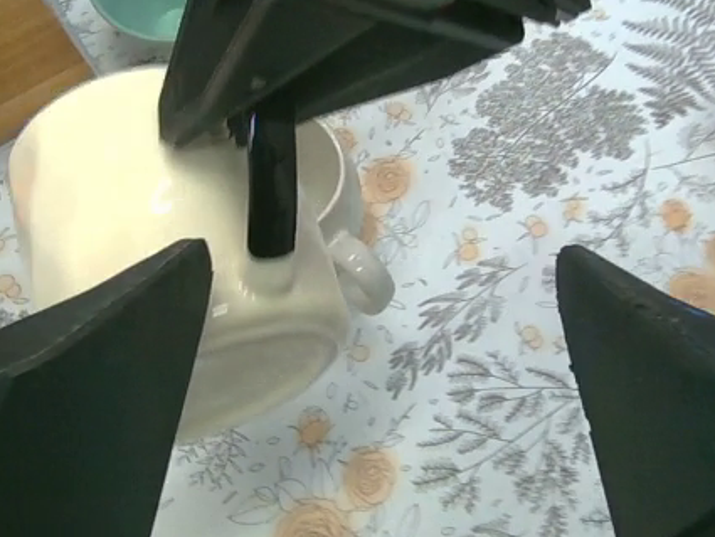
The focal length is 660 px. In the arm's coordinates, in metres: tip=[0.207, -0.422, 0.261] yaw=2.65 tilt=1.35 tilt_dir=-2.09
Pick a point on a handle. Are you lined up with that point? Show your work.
Handle: at (369, 287)
Spot straight below the gripper: (334, 410)
Error right in the picture ≈ 0.012 m
Error up in the picture ≈ 0.046 m
Picture right, in the arm's axes = (cos(yaw), sin(yaw)) = (cos(2.65), sin(2.65)) = (-0.882, 0.472)
Picture up, in the arm's axes = (-sin(yaw), cos(yaw)) = (-0.472, -0.882)
Move = error right × picture right + error up × picture up = 0.012 × (-0.882, 0.472) + 0.046 × (-0.472, -0.882) = (-0.032, -0.035) m
New position = tip + move = (0.207, -0.422) + (-0.032, -0.035) = (0.175, -0.457) m
Length of the move = √((-0.032)² + (-0.035)²) = 0.047 m
Lined up (within 0.02 m)? 0.047 ≥ 0.02, so no
